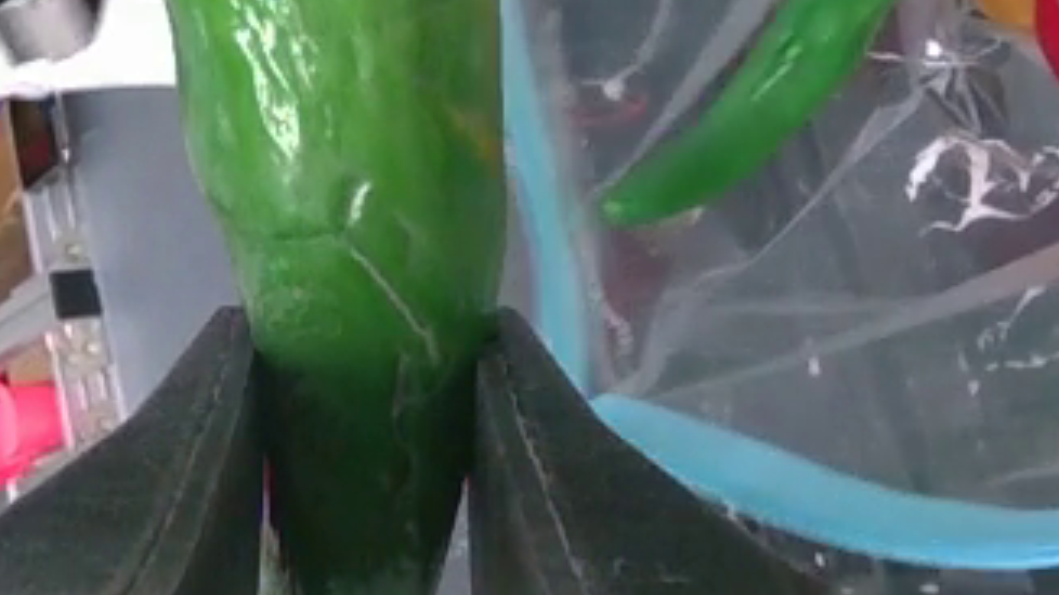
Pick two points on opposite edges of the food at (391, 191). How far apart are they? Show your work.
Physical span ~ 2.4 cm
Edge pixels: (217, 213), (500, 178)
Apparent span = sqrt((500 - 217)**2 + (213 - 178)**2) = 285 px
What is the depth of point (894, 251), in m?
0.418
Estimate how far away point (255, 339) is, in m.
0.123
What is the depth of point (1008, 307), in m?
0.387
